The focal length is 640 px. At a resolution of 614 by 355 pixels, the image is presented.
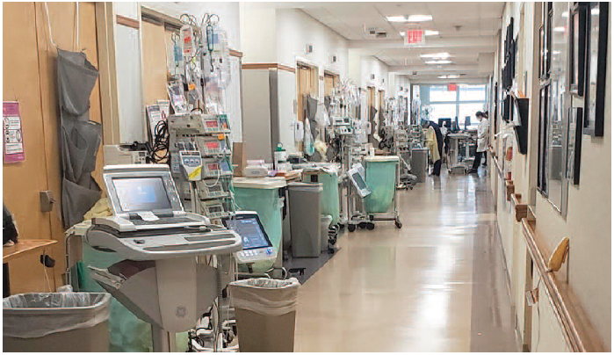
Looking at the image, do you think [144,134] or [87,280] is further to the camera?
[144,134]

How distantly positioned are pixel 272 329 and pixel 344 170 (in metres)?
5.14

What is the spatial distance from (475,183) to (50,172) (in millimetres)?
11618

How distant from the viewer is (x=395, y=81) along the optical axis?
2084cm

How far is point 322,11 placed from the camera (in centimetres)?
957

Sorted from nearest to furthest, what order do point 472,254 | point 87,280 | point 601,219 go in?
1. point 601,219
2. point 87,280
3. point 472,254

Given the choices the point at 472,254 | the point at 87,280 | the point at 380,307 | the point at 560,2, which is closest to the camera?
the point at 560,2

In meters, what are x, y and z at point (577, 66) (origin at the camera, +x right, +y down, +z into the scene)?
(0.88, -0.36, 2.07)

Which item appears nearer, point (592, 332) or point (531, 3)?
point (592, 332)

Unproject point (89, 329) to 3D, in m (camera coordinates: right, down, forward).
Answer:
(-0.93, 0.65, 2.72)

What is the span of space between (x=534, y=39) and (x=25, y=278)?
3.41 m

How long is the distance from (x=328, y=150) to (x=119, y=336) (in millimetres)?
6711

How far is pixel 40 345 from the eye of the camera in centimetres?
269

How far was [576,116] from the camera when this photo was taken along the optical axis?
211cm

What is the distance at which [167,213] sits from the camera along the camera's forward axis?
3342 millimetres

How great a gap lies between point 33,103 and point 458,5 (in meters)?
6.59

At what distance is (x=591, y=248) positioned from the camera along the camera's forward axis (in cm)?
188

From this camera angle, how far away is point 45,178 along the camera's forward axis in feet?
13.0

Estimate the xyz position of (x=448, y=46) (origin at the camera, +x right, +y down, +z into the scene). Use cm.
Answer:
(287, -267, 1298)

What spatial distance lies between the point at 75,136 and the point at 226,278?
5.00 ft

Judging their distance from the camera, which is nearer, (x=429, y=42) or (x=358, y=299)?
(x=358, y=299)

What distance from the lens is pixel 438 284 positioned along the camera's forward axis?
557 cm

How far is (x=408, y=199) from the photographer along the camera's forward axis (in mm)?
11352
